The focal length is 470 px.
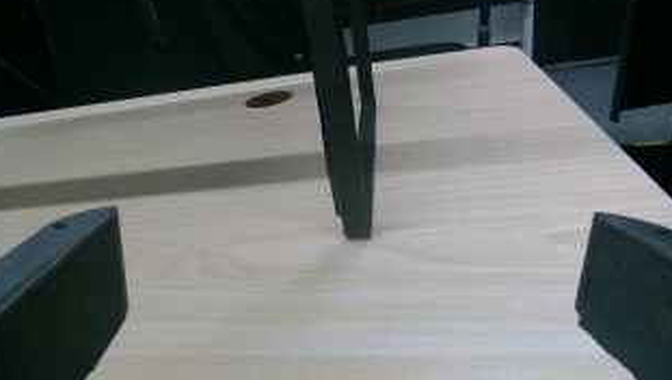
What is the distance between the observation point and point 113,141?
1.884 ft

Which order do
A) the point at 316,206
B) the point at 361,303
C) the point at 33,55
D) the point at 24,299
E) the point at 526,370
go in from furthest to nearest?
the point at 33,55 > the point at 316,206 > the point at 361,303 > the point at 526,370 > the point at 24,299

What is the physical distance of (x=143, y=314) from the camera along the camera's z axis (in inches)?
11.04

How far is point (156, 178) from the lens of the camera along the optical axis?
1.504ft

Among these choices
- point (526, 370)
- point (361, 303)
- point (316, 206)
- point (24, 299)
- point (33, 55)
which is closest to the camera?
point (24, 299)

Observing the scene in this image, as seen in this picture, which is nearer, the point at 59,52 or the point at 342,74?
the point at 342,74

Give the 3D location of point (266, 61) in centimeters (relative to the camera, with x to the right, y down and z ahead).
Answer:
(-36.2, -66.7, 242.6)

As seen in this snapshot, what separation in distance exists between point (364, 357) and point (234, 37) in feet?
7.749

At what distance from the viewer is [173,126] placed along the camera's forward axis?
59.8 cm

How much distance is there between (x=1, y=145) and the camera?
63.1 cm

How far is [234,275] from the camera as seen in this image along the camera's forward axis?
0.304 m

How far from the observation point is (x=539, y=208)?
0.329m

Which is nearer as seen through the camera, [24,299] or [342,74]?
[24,299]

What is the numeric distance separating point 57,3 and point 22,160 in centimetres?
122.1

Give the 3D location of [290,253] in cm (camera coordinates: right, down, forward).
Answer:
(-3.1, 4.3, 31.8)

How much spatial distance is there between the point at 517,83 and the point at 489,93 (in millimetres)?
46

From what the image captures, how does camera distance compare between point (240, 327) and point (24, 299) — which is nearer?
point (24, 299)

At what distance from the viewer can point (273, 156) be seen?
466 mm

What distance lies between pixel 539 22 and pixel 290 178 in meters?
2.055

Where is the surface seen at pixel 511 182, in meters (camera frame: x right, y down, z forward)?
(0.131, -0.006, 0.362)

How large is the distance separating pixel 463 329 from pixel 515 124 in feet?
0.898

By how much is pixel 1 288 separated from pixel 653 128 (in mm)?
2011

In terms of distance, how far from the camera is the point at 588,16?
2.120 m
